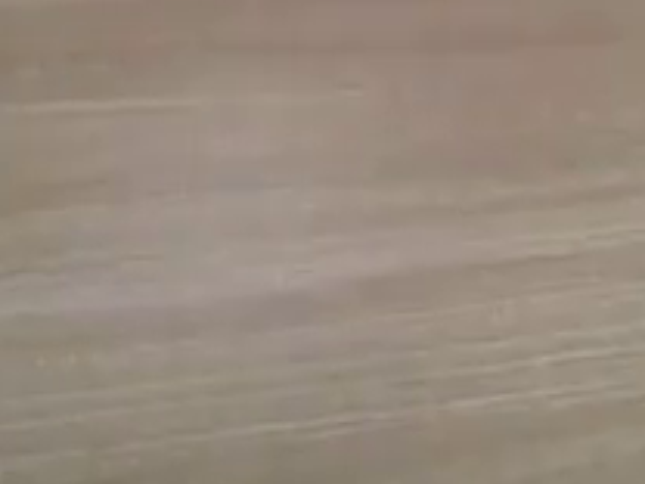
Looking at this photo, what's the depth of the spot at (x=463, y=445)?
About 41.1 cm.
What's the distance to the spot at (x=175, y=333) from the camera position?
About 40.5 cm.
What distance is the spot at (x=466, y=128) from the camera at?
About 44.2 cm.
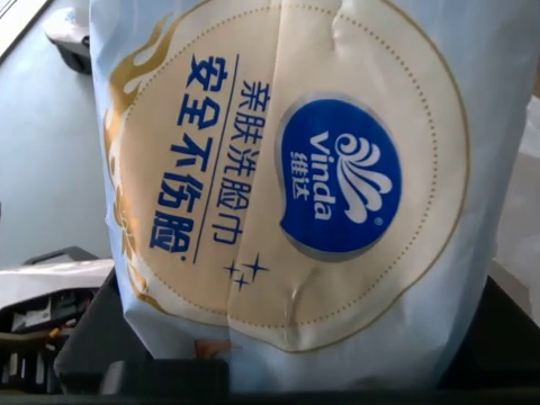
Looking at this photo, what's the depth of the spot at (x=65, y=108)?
About 153.6 cm.
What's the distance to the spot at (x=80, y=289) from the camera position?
About 87.3 cm.
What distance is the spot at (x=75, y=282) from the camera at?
About 88.0 cm.
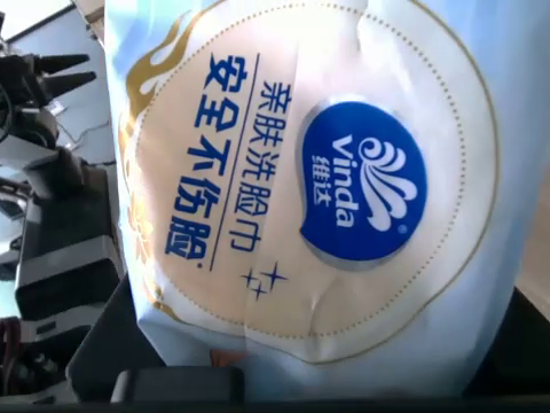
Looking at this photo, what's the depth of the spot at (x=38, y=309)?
About 51.1 cm.
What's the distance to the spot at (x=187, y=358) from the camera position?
About 6.9 cm.
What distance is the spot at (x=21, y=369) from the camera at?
About 43.2 cm.
